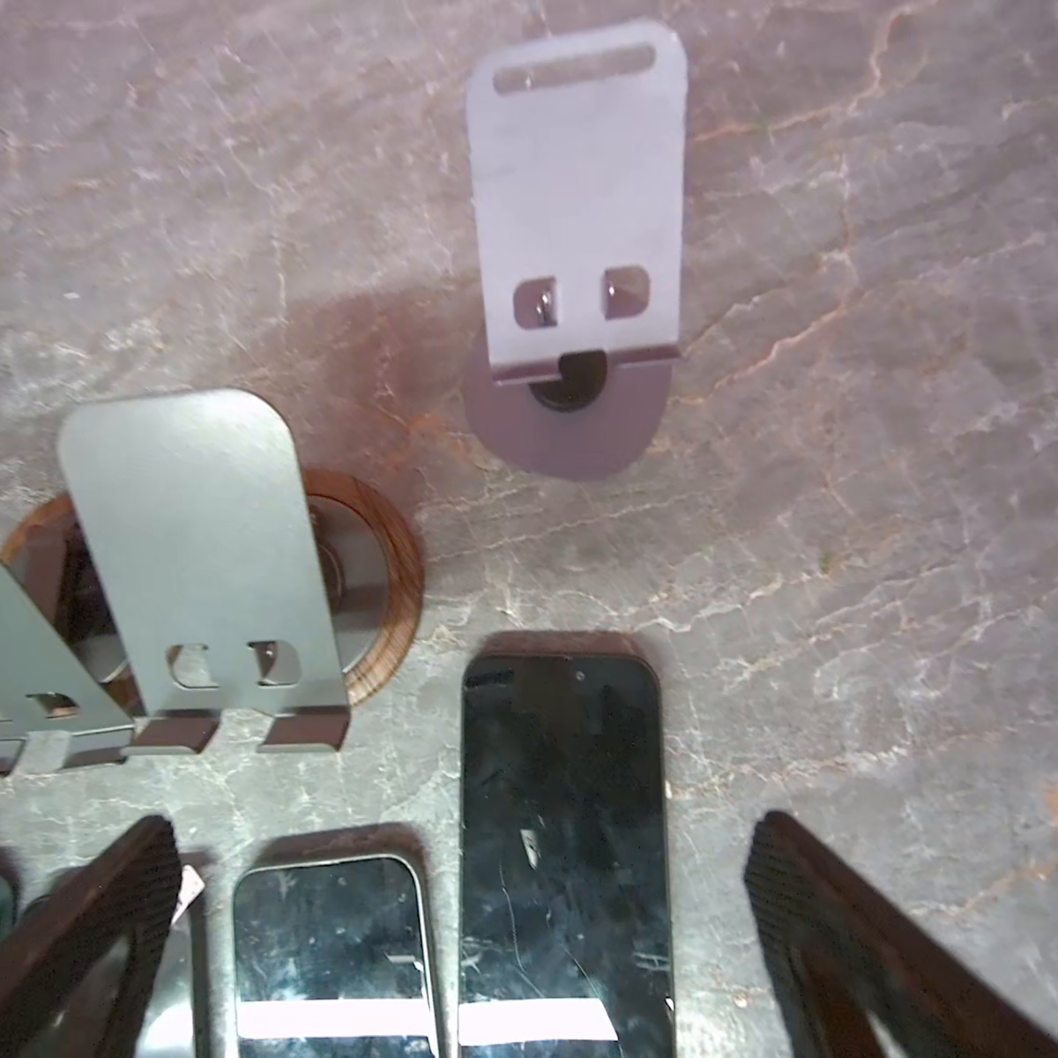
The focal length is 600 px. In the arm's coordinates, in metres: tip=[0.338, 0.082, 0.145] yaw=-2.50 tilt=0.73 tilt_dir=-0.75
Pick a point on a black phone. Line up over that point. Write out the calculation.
Black phone: pixel (562, 823)
Going straight down, the gripper lands at: (505, 751)
Error right in the picture ≈ 0.020 m
Error up in the picture ≈ -0.022 m
Picture right, in the arm's axes = (cos(yaw), sin(yaw)) = (cos(-2.50), sin(-2.50)) = (-0.801, -0.598)
Picture up, in the arm's axes = (-sin(yaw), cos(yaw)) = (0.598, -0.801)
Move = error right · picture right + error up · picture up = 0.020 · (-0.801, -0.598) + (-0.022) · (0.598, -0.801) = (-0.029, 0.006) m
New position = tip + move = (0.338, 0.082) + (-0.029, 0.006) = (0.309, 0.088) m
Distance to move = √((-0.029)² + 0.006²) = 0.030 m
Already lined up (within 0.02 m)? 0.030 ≥ 0.02, so no
